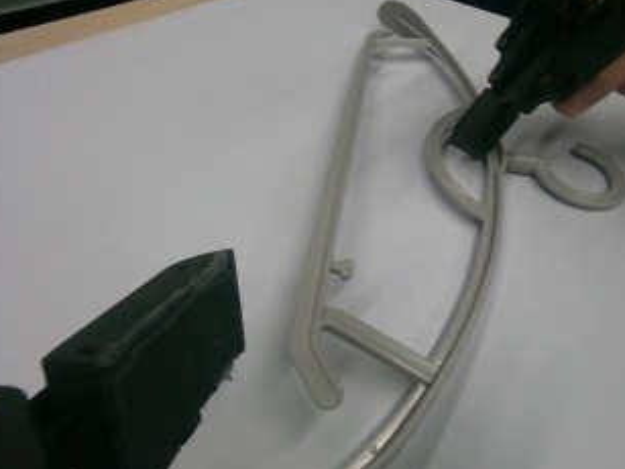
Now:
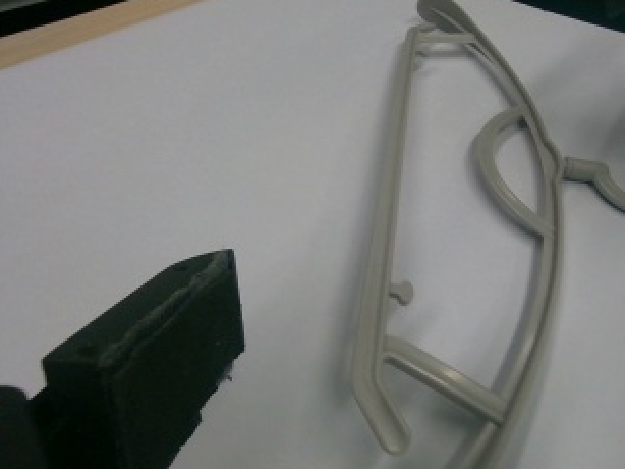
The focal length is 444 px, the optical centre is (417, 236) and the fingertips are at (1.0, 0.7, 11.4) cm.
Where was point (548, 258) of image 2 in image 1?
[487, 241]
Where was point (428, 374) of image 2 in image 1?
[363, 340]
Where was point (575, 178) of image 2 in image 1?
[518, 170]
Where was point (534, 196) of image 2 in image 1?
[478, 186]
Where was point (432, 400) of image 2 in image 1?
[371, 367]
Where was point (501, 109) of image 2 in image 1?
[453, 107]
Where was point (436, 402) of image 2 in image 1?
[374, 369]
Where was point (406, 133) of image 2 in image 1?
[361, 129]
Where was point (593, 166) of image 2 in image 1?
[535, 159]
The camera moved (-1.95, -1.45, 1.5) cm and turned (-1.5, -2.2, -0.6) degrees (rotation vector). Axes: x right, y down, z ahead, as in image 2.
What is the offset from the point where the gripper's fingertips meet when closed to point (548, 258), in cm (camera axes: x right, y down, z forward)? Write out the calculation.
In image 1: (487, 241)
Lens distortion: small
With the camera's turn undone = (487, 241) rotated by (1.5, 2.2, 0.6) degrees = (505, 230)
Disparity in x = 505 - 548 = -43 px
Pixels from centre = 505 - 417 = 88 px
Depth = (focal length * move right - pixels from centre * move ahead) / disparity = (444 * (-1.95) - 88 * 1.5) / (-43) = (-865.8 - 132) / (-43) = -997.8 / (-43) = 23.2 cm
Right of the camera = (x - centre x) * depth / focal length = (548 - 417) * 23.2 / 444 = 6.8 cm
Down from the camera = (y - centre y) * depth / focal length = (258 - 236) * 23.2 / 444 = 1.1 cm
Offset = (right, down, depth) - fingertips = (6.8, 1.1, 23.2) - (1.0, 0.7, 11.4) = (5.8, 0.4, 11.8) cm
If I closed now, would that point be between the fingertips? no
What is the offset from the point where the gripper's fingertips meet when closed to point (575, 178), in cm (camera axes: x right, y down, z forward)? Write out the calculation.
In image 1: (518, 170)
Lens distortion: small
With the camera's turn undone = (518, 170) rotated by (1.5, 2.2, 0.6) degrees = (537, 159)
Disparity in x = 537 - 575 = -38 px
Pixels from centre = 537 - 417 = 120 px
Depth = (focal length * move right - pixels from centre * move ahead) / disparity = (444 * (-1.95) - 120 * 1.5) / (-38) = (-865.8 - 180) / (-38) = -1045.8 / (-38) = 27.5 cm
Right of the camera = (x - centre x) * depth / focal length = (575 - 417) * 27.5 / 444 = 9.8 cm
Down from the camera = (y - centre y) * depth / focal length = (178 - 236) * 27.5 / 444 = -3.6 cm
Offset = (right, down, depth) - fingertips = (9.8, -3.6, 27.5) - (1.0, 0.7, 11.4) = (8.8, -4.3, 16.1) cm
If I closed now, would that point be between the fingertips? no
